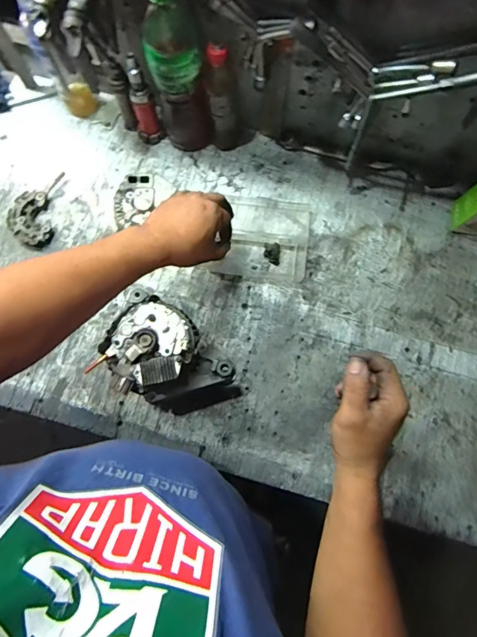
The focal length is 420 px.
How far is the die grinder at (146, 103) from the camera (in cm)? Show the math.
Opposite edges: (126, 54), (154, 144)
Physical span ≈ 15.5 cm
Span in pixels = √((154 − 126)² + (144 − 54)²) = 94 px
Depth = focal length × physical span / span in pixels = 420 × 15.5 / 94 = 69.3 cm
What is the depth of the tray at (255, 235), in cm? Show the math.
Opposite edges: (205, 265), (302, 279)
Physical span ≈ 16.5 cm
Span in pixels = √((302 − 205)² + (279 − 265)²) = 98 px
Depth = focal length × physical span / span in pixels = 420 × 16.5 / 98 = 70.7 cm
